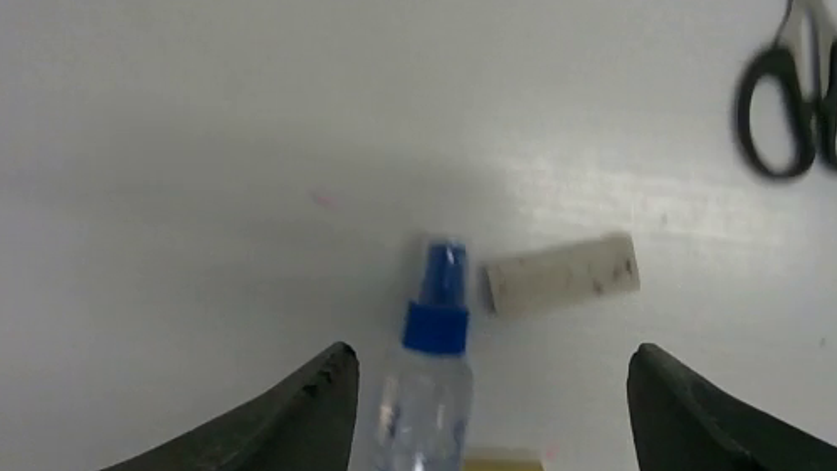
Suppose the gripper picks items starting from the bottom of the frame and working up. Which of the bottle at (427, 394) or the white eraser does it pick first?
Answer:
The bottle.
If a sideways scanning beam hits the white eraser after the bottle at (427, 394), is it travelling toward the left or right?
Answer:
Right.
If a pointer landed on the bottle at (427, 394) when it was meant for the white eraser, which direction would correct it, right or left?
Answer:
Right.
Which has less clearance from the photo's top edge, the white eraser or the bottle at (427, 394)?
Answer:
The white eraser.
